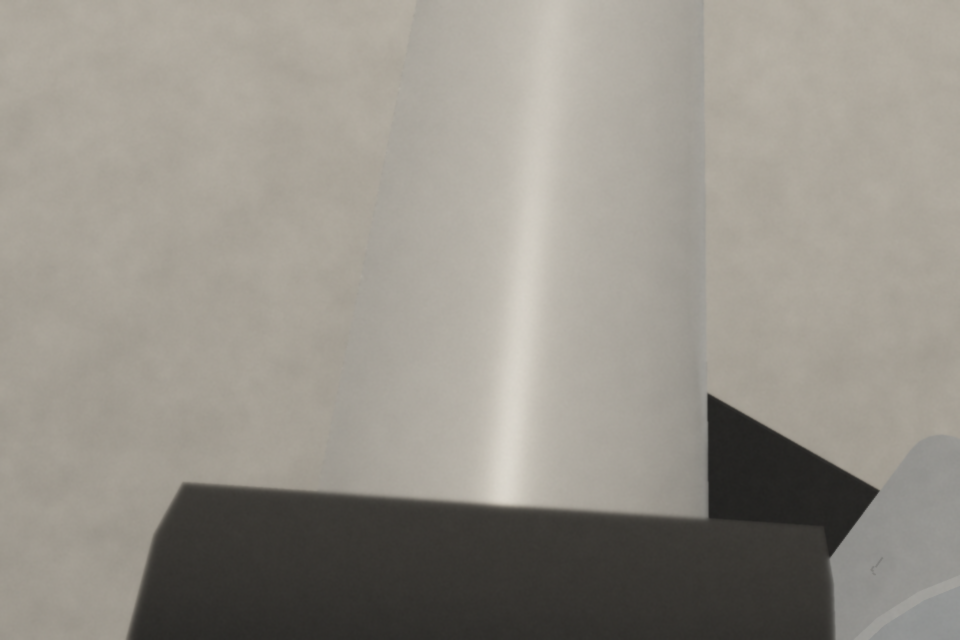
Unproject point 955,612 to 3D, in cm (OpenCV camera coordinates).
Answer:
(14.8, 9.1, 67.9)

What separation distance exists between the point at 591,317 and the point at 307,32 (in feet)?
5.116

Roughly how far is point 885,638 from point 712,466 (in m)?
0.116

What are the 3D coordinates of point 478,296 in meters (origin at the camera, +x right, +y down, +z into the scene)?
(0.000, -0.003, 0.301)

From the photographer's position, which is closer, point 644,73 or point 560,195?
point 560,195

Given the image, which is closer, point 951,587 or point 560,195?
point 560,195

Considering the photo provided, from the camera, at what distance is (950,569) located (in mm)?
745

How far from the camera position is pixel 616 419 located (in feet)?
0.939

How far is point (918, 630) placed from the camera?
68.4 cm

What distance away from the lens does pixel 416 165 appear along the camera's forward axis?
339 millimetres

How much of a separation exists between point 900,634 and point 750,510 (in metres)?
0.095

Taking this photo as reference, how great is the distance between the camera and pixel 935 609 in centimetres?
66.4

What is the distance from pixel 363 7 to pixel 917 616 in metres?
1.250

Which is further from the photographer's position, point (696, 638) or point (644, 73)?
point (644, 73)

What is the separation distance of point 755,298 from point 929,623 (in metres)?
1.059

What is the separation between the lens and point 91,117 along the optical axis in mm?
1811

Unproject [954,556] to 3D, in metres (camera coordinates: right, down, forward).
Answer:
(0.163, 0.081, 0.747)

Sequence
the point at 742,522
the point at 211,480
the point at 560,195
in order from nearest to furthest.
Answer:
the point at 742,522 → the point at 560,195 → the point at 211,480

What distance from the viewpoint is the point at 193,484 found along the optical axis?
0.264m

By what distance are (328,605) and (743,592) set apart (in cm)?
4.6

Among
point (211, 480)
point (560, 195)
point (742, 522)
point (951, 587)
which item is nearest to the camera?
point (742, 522)

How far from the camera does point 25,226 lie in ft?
5.829

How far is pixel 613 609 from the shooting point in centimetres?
24.2
